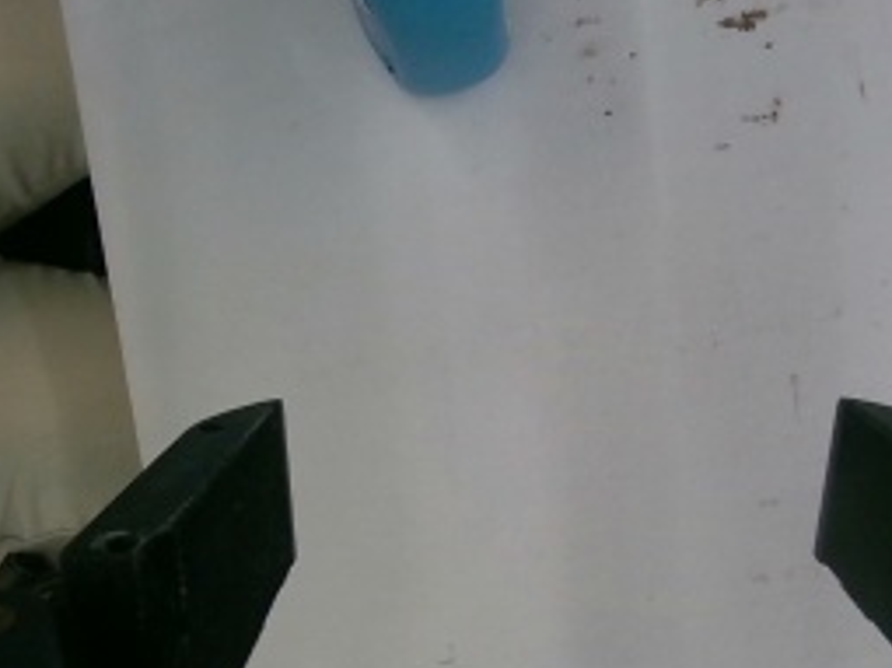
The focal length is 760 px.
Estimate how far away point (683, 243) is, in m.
0.268
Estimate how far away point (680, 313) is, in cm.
26.9
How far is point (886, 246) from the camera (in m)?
0.265
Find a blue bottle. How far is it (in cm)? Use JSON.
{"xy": [439, 26], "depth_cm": 21.4}
